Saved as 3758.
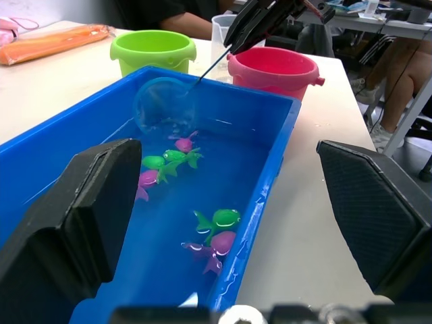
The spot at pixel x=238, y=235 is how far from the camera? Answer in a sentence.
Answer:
The z-distance from the camera to the spot at pixel x=238, y=235 is 150 mm.
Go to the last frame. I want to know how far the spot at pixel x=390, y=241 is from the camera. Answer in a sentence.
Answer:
The photo places the spot at pixel x=390, y=241 at a depth of 62 mm.
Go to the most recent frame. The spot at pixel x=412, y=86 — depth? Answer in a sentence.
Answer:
The range from the camera to the spot at pixel x=412, y=86 is 1188 mm.
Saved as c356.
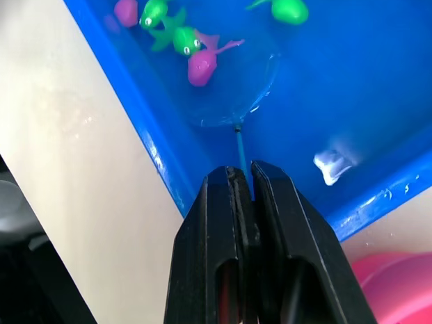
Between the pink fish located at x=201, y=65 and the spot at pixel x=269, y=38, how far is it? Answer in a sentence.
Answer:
The spot at pixel x=269, y=38 and the pink fish located at x=201, y=65 sit about 46 mm from each other.
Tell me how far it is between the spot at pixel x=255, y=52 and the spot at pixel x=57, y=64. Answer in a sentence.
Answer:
A string stretched from the spot at pixel x=255, y=52 to the spot at pixel x=57, y=64 would measure 173 mm.
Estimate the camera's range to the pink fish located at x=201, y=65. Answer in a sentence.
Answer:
The depth of the pink fish located at x=201, y=65 is 162 mm.
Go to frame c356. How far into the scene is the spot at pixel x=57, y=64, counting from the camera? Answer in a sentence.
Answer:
Seen from the camera, the spot at pixel x=57, y=64 lies at a depth of 231 mm.
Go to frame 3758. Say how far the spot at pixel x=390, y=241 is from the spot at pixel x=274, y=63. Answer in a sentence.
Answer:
Between the spot at pixel x=390, y=241 and the spot at pixel x=274, y=63, the distance is 340 mm.
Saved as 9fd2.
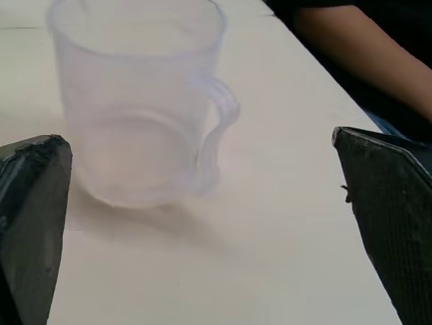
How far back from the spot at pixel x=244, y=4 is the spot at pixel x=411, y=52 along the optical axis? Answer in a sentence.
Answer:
Depth-wise, the spot at pixel x=411, y=52 exceeds the spot at pixel x=244, y=4 by 174 mm.
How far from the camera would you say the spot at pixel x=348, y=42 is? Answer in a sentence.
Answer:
The distance between the lens and the spot at pixel x=348, y=42 is 612 mm.
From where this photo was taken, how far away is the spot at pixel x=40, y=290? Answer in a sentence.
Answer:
The z-distance from the camera to the spot at pixel x=40, y=290 is 70 mm.
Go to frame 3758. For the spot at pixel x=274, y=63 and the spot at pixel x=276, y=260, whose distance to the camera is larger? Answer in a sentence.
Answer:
Of the spot at pixel x=274, y=63 and the spot at pixel x=276, y=260, the one sitting further away is the spot at pixel x=274, y=63.
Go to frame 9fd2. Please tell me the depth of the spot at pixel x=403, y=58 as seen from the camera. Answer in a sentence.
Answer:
Relative to the camera, the spot at pixel x=403, y=58 sits at a depth of 600 mm.
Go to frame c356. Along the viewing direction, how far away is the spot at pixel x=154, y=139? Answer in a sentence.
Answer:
The spot at pixel x=154, y=139 sits 122 mm from the camera.
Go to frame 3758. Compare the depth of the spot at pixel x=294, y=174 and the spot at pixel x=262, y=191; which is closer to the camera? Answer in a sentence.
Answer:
Between the spot at pixel x=262, y=191 and the spot at pixel x=294, y=174, the nearer to the camera turns out to be the spot at pixel x=262, y=191.
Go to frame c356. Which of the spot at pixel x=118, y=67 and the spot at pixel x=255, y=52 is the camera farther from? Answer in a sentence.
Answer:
When the spot at pixel x=118, y=67 and the spot at pixel x=255, y=52 are compared by camera distance, the farther is the spot at pixel x=255, y=52.
